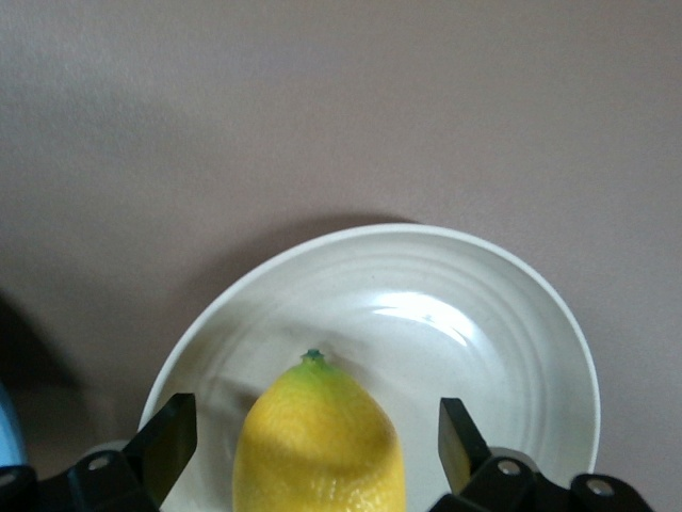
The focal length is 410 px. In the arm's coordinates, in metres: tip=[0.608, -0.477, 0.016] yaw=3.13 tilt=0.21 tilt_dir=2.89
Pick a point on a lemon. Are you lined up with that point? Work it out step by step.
Lemon: pixel (318, 437)
Spot straight below the gripper: (318, 416)
Error right in the image ≈ -0.005 m
Error up in the image ≈ 0.011 m, after correcting for the viewing angle (in raw pixels, the point is below the landing spot)
Image right, in the arm's axes = (cos(yaw), sin(yaw)) = (cos(3.13), sin(3.13)) = (-1.000, 0.012)
Image up, in the arm's axes = (-sin(yaw), cos(yaw)) = (-0.012, -1.000)
Move = error right · image right + error up · image up = -0.005 · (-1.000, 0.012) + 0.011 · (-0.012, -1.000) = (0.005, -0.011) m
Target = tip + move = (0.608, -0.477) + (0.005, -0.011) = (0.613, -0.488) m
Distance to move = √(0.005² + (-0.011)²) = 0.012 m
Lined up (within 0.02 m)? 0.012 < 0.02, so yes
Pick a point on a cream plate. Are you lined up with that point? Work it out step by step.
Cream plate: pixel (512, 319)
Spot straight below the gripper: (318, 416)
Error right in the image ≈ 0.087 m
Error up in the image ≈ 0.032 m
Image right, in the arm's axes = (cos(yaw), sin(yaw)) = (cos(3.13), sin(3.13)) = (-1.000, 0.012)
Image up, in the arm's axes = (-sin(yaw), cos(yaw)) = (-0.012, -1.000)
Move = error right · image right + error up · image up = 0.087 · (-1.000, 0.012) + 0.032 · (-0.012, -1.000) = (-0.087, -0.031) m
Target = tip + move = (0.608, -0.477) + (-0.087, -0.031) = (0.521, -0.508) m
Distance to move = √((-0.087)² + (-0.031)²) = 0.092 m
Lined up (within 0.02 m)? 0.092 ≥ 0.02, so no
